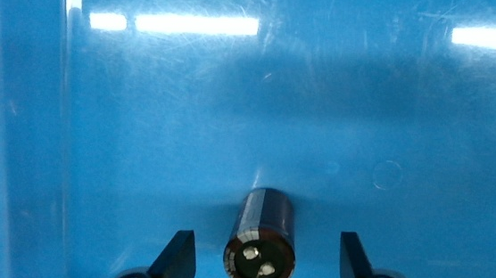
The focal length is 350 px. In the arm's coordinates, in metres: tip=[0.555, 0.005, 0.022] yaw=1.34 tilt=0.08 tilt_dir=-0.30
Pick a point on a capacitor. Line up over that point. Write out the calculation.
Capacitor: at (261, 239)
Spot straight below the gripper: (266, 259)
Error right in the image ≈ 0.000 m
Error up in the image ≈ 0.021 m
Image right, in the arm's axes = (cos(yaw), sin(yaw)) = (cos(1.34), sin(1.34)) = (0.229, 0.973)
Image up, in the arm's axes = (-sin(yaw), cos(yaw)) = (-0.973, 0.229)
Move = error right × image right + error up × image up = 0.000 × (0.229, 0.973) + 0.021 × (-0.973, 0.229) = (-0.020, 0.005) m
Goal = tip + move = (0.555, 0.005) + (-0.020, 0.005) = (0.535, 0.010) m
Length of the move = √((-0.020)² + 0.005²) = 0.021 m
Already lined up (within 0.02 m)? 0.021 ≥ 0.02, so no
